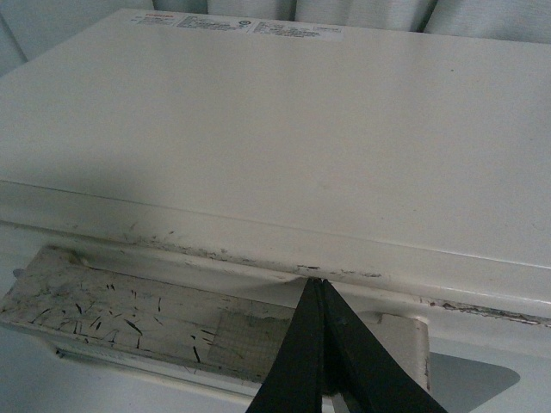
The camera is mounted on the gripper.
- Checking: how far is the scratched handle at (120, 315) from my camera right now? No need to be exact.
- 10 cm
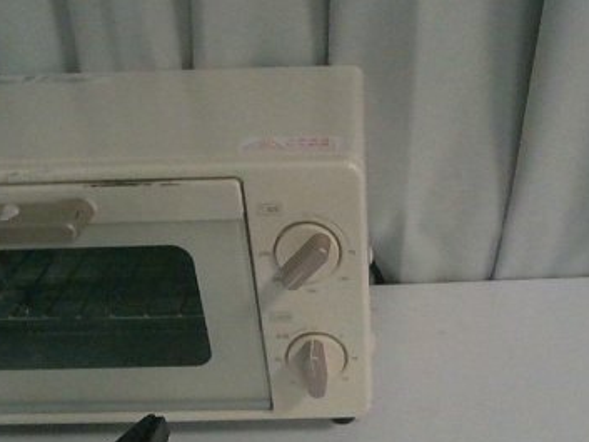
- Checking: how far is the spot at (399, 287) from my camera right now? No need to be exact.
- 61 cm
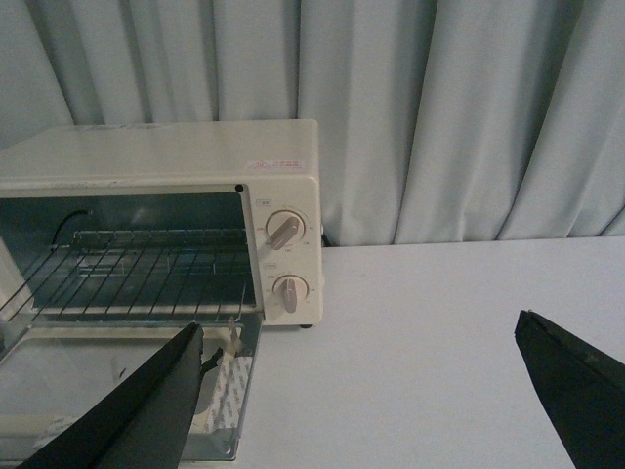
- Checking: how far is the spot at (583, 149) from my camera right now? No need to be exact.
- 52 cm
